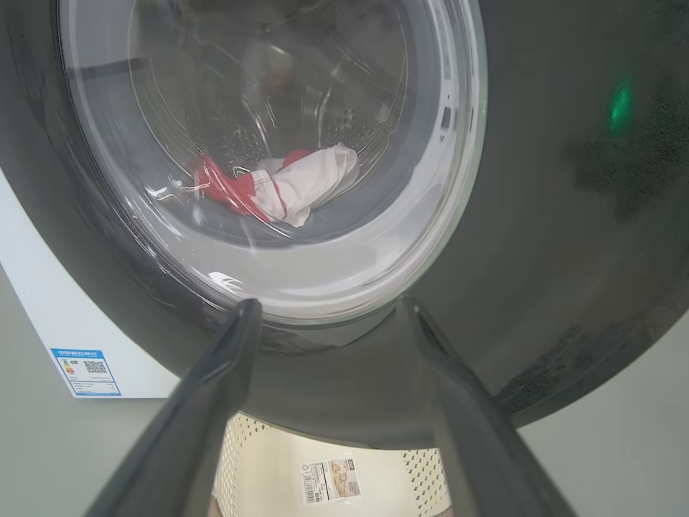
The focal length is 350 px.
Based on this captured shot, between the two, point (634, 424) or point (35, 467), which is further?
point (634, 424)

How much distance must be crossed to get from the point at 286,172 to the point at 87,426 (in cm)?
50.1

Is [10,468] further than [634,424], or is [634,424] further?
[634,424]

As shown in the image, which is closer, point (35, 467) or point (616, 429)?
point (35, 467)

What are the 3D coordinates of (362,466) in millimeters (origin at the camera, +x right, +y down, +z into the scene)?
(26, 309, 527)

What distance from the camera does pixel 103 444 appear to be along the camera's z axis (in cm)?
50.6

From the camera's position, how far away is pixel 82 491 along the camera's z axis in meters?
0.452

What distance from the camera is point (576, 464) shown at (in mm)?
575

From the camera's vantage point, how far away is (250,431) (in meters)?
0.532

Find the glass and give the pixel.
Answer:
[283,190]

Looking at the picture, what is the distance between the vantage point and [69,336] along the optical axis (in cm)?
45.5

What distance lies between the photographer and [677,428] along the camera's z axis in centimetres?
65.0

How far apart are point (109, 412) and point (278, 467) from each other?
29.0cm

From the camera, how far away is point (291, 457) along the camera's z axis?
1.725 feet

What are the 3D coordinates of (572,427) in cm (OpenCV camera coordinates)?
(39.9, 29.7, 62.9)

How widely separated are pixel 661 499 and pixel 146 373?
2.684 feet

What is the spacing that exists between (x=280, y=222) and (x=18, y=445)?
523 mm

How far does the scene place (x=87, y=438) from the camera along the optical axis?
20.05 inches
